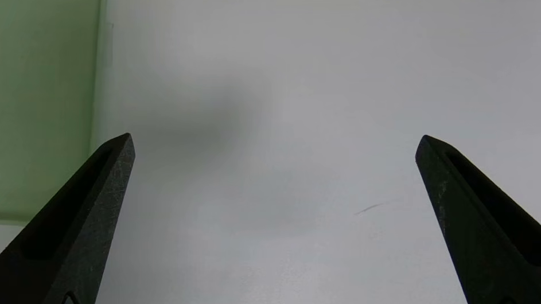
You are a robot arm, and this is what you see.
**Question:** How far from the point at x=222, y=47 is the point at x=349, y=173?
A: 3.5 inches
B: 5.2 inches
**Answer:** B

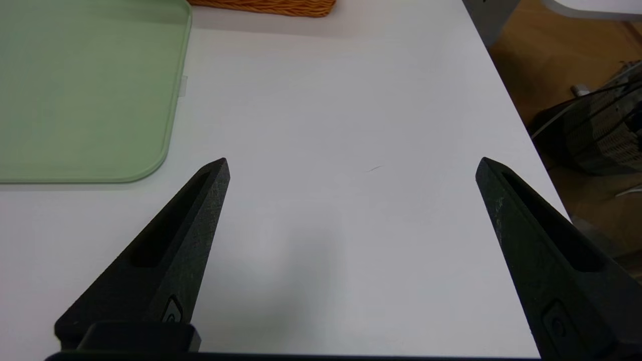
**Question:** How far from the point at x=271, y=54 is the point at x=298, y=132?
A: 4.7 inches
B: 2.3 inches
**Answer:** A

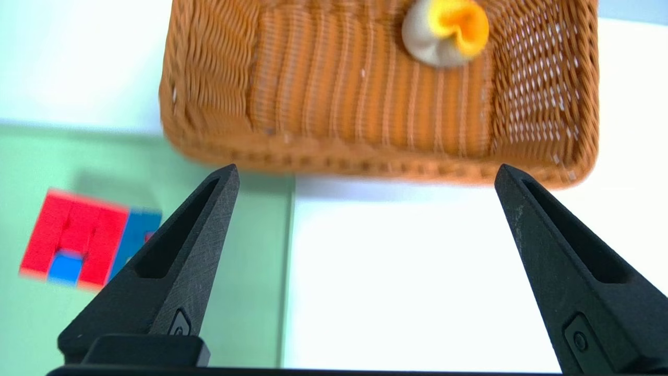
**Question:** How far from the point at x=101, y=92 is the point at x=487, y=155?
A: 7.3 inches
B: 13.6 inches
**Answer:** B

